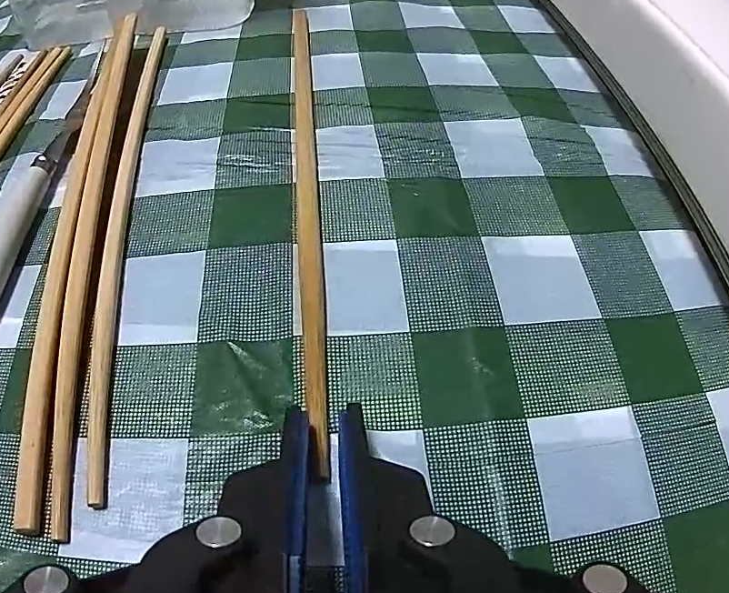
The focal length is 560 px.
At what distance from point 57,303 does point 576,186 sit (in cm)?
17.3

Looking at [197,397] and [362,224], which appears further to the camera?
[362,224]

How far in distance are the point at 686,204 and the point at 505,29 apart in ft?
0.462

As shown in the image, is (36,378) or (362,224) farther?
(362,224)

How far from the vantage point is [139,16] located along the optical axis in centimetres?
25.2

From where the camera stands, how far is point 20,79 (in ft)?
0.747

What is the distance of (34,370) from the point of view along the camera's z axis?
13.0 cm

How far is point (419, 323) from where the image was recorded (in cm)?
15.0

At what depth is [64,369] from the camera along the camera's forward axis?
0.131 m

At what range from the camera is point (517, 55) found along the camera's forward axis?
0.793 ft

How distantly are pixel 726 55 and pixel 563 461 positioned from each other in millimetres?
149

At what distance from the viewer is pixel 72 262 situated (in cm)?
15.1

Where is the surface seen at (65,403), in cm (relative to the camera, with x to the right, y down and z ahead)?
(-7.6, 2.8, 12.6)

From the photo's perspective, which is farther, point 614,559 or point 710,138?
point 710,138

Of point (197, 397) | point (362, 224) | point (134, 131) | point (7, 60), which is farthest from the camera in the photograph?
point (7, 60)

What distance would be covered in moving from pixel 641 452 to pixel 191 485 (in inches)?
4.39

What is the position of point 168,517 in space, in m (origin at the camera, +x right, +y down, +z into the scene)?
(-0.044, 0.051, 0.115)

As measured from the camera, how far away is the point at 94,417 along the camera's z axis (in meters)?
0.125

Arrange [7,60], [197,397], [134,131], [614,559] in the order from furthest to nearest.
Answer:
[7,60] > [134,131] > [197,397] > [614,559]

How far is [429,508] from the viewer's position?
9.1 cm

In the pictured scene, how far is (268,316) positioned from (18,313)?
8.0cm

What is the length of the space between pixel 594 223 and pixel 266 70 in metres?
0.151

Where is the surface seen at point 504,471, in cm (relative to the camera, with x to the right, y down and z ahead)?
(3.3, 4.1, 12.5)
